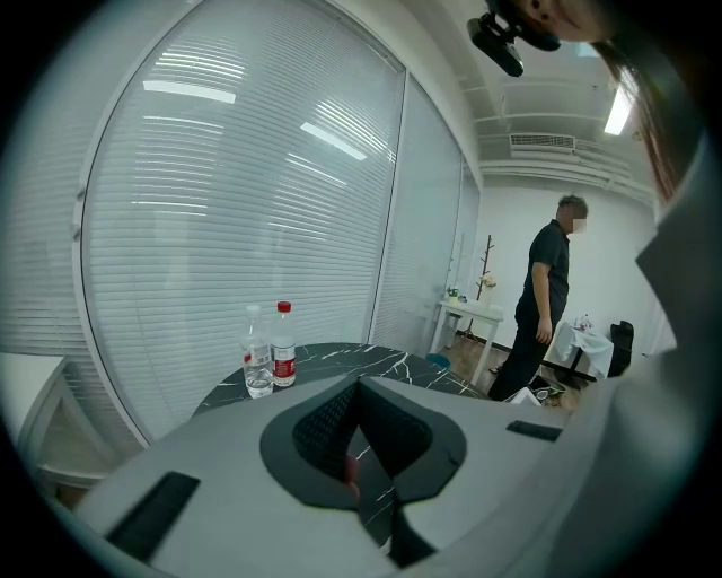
Q: What's the 3D distance the spot at pixel (212,298) to the spot at pixel (482,338) (centimetres)?
A: 318.7 cm
Q: How much more remote from the camera is the spot at pixel (491,204) than the spot at pixel (434,145) (centimetres)?
A: 116.5 cm
Q: Which one is more distant from the lens: the spot at pixel (249,368) or the spot at pixel (482,338)?
A: The spot at pixel (482,338)
Q: How far into the scene is the spot at pixel (272,201), counting from the camera (centimetres)?
A: 45.0 cm
Q: Say the depth of the spot at pixel (212,298). Give it in centimetres.
A: 39.6 cm
Q: distance the spot at pixel (272,201) and the spot at pixel (491,204)
Give it in centimetres.
A: 305.3 cm
Q: Along the viewing direction, how far away is the spot at pixel (458,241) (centimetres)?
A: 163.1 cm
Q: Now find how far the spot at pixel (249,368) is from the spot at pixel (458,241). Give it in centimetres.
A: 195.9 cm
